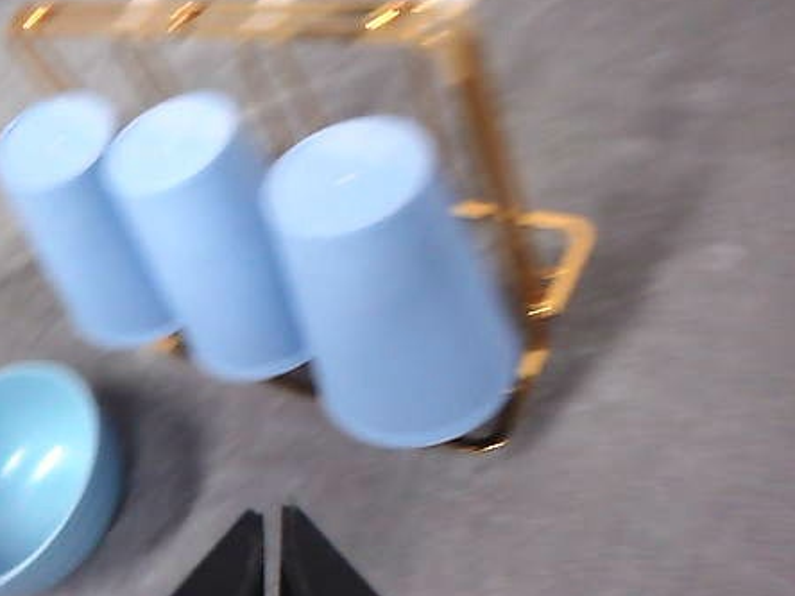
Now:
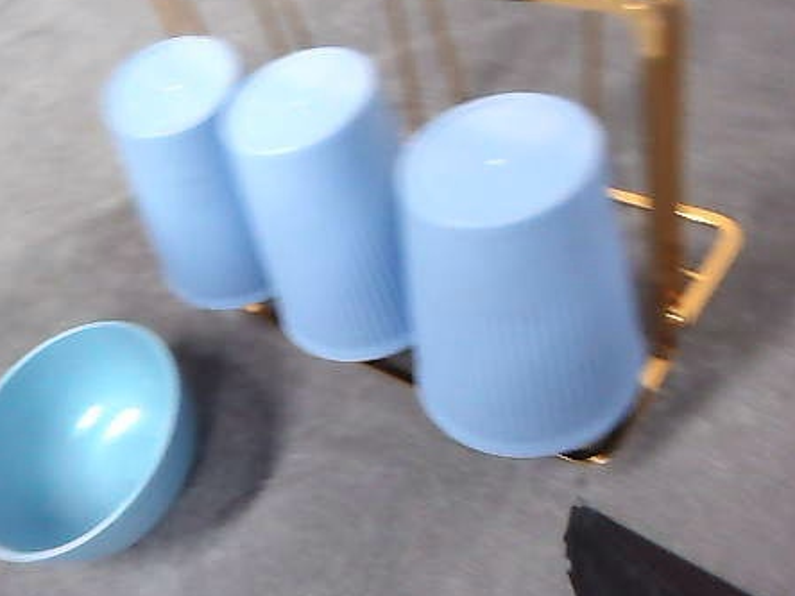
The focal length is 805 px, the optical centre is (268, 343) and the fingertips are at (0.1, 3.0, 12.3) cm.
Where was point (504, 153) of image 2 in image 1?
[351, 170]
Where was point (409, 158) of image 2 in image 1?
[272, 183]
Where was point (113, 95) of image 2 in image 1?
[1, 156]
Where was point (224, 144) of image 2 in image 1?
[109, 187]
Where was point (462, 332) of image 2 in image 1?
[347, 332]
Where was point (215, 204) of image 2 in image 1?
[111, 245]
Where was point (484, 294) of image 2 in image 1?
[358, 294]
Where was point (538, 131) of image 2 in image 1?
[377, 148]
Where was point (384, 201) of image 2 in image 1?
[260, 225]
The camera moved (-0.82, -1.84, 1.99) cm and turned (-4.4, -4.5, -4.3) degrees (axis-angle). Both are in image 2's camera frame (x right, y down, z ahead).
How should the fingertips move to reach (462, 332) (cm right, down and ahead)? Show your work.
Same point in image 1: (347, 332)
Lens distortion: small
With the camera's turn undone = (347, 332) rotated by (4.4, 4.5, 4.3) degrees = (415, 278)
Shift in y = 278 − 332 = -54 px
Pixels from centre = 278 − 343 = -65 px
Depth = (focal length × move down − pixels from centre × move ahead) / shift = (805 × (-1.84) − (-65) × 1.99) / (-54) = (-1481.2 − (-129.35)) / (-54) = -1351.85 / (-54) = 25.0 cm
Right of the camera = (x − centre x) × depth / focal length = (462 − 268) × 25.0 / 805 = 6.0 cm
Down from the camera = (y − centre y) × depth / focal length = (332 − 343) × 25.0 / 805 = -0.3 cm
From the fingertips = (right, down, depth) − fingertips = (6.0, -0.3, 25.0) − (0.1, 3.0, 12.3) = (5.9, -3.3, 12.7) cm
Between the fingers? no
